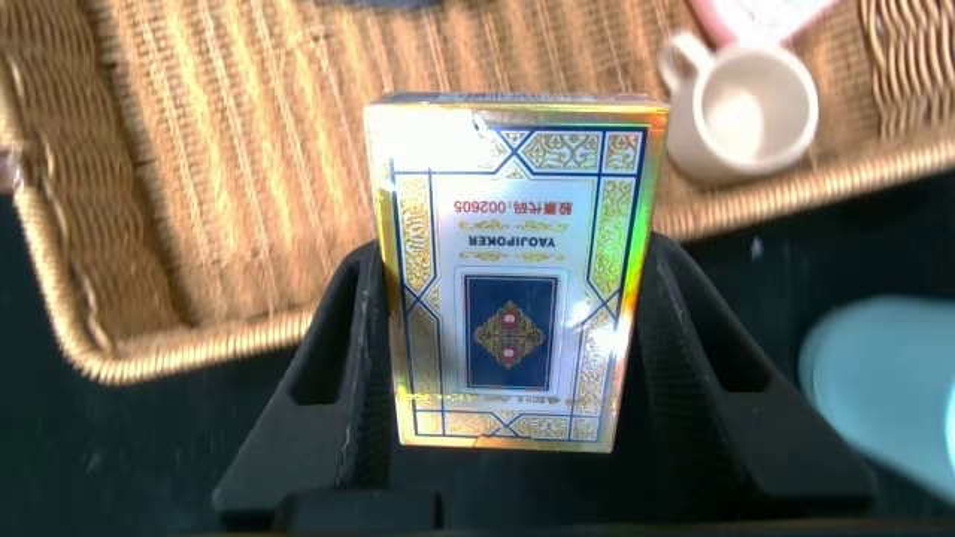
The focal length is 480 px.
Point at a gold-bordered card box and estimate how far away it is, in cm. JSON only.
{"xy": [515, 173], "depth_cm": 9.5}
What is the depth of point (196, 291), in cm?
25.6
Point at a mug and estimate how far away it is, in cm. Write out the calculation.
Location: (743, 105)
Edges: (734, 46), (748, 178)
Apparent size = √((748 − 734)² + (178 − 46)²) = 133 px
True size ≈ 5.6 cm
Depth = focal length × true size ÷ apparent size = 480 × 5.6 ÷ 133 = 20.2 cm
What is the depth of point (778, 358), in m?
0.26
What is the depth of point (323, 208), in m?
0.25
